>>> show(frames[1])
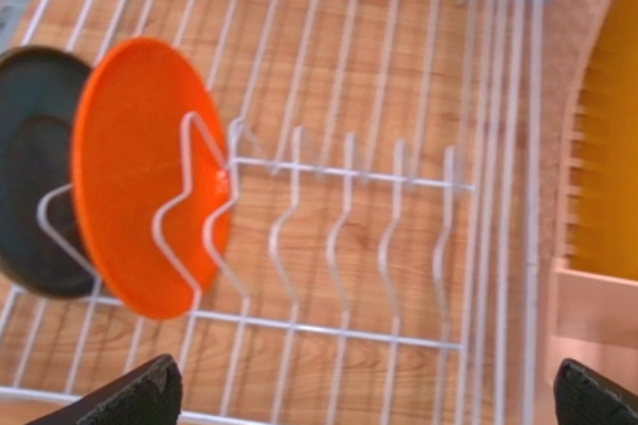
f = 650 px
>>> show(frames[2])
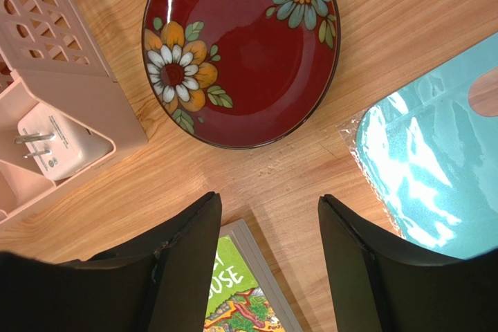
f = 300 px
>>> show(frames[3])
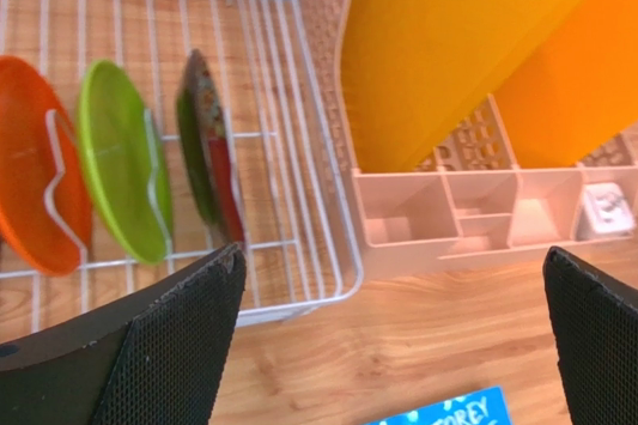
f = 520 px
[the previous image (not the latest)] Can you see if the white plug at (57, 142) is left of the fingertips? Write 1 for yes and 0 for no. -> 1
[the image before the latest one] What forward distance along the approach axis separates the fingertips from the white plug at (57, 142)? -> 0.079 m along the approach axis.
